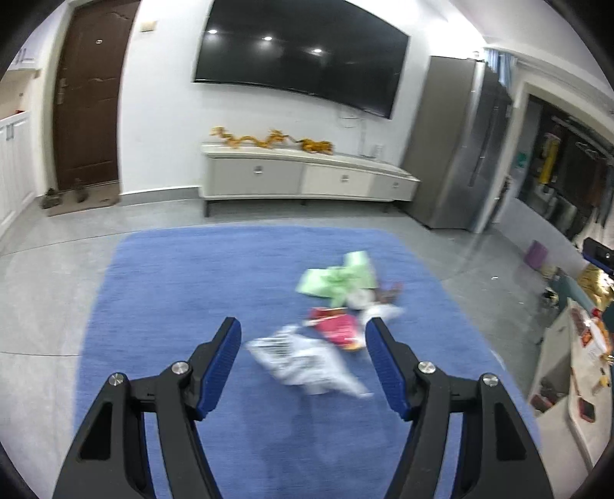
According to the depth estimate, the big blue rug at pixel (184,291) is 0.3 m from the camera.
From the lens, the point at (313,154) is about 1.5 m away.
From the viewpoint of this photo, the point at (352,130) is 1.7 m away.
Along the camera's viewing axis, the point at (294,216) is 1.6 m out.
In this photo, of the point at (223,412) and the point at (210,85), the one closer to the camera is the point at (223,412).
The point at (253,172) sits 1.3 m from the camera.
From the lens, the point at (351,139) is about 1.7 m away.
